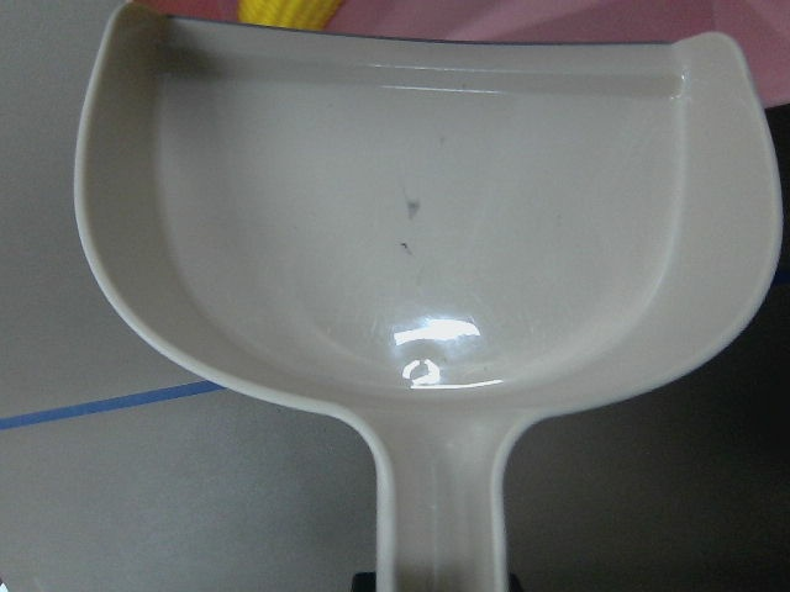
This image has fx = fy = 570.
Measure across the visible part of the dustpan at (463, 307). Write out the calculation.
True span ≈ 19.7 cm
Edges: (104, 290), (746, 322)
Span in pixels = sqrt((746 - 104)^2 + (322 - 290)^2) = 643 px
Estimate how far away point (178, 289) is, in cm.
20.0
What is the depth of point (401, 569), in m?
0.138
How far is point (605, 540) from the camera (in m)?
0.458
